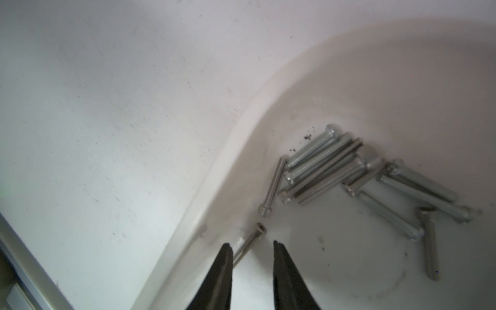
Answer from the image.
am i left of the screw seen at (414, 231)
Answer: Yes.
